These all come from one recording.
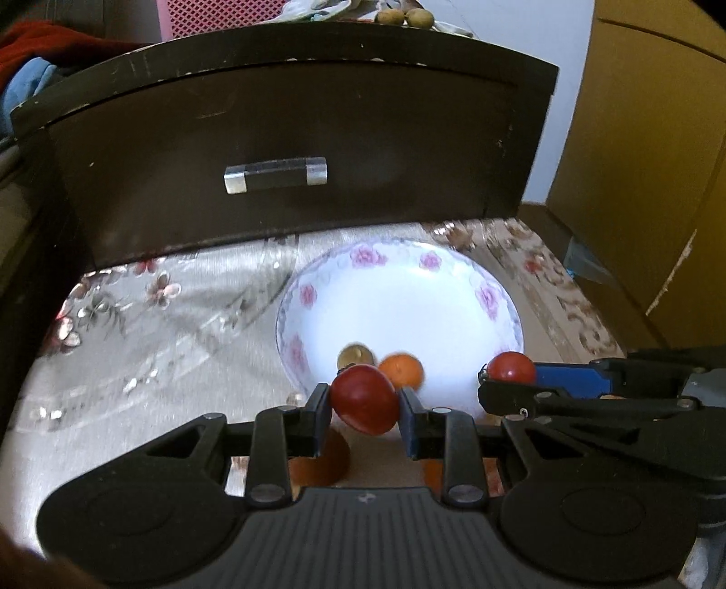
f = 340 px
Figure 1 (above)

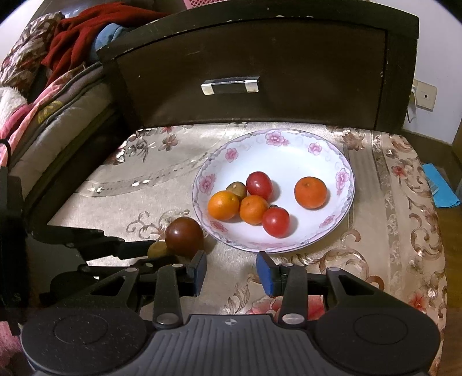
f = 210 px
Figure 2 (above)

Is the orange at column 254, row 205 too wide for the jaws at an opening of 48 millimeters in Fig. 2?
Nope
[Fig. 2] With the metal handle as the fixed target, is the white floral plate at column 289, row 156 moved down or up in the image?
Up
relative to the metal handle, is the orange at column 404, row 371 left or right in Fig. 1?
Right
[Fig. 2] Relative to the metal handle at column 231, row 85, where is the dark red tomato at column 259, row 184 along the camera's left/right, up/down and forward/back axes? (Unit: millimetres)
Right by 29 millimeters, down by 151 millimeters, back by 50 millimeters
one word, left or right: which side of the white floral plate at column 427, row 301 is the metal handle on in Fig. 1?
Left
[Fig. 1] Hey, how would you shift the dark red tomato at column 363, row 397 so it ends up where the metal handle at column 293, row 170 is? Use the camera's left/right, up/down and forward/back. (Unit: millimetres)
Left by 59 millimeters, up by 154 millimeters, forward by 124 millimeters
